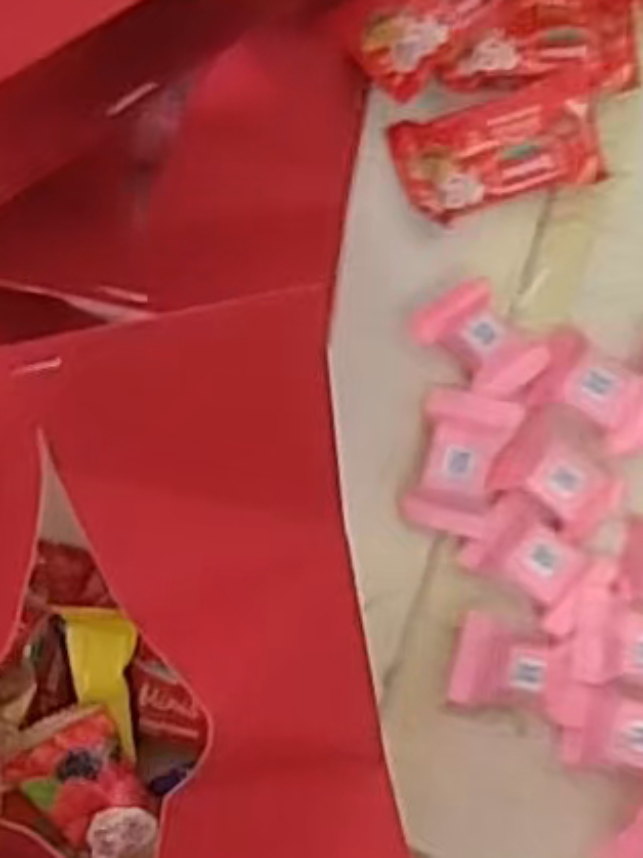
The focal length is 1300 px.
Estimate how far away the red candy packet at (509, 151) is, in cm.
51.7
